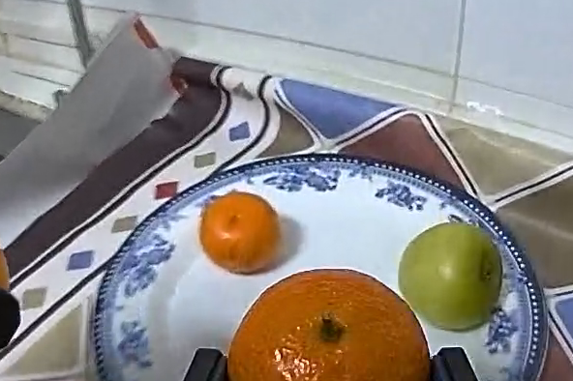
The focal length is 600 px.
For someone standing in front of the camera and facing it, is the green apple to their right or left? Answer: left
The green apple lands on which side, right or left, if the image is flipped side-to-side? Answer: left
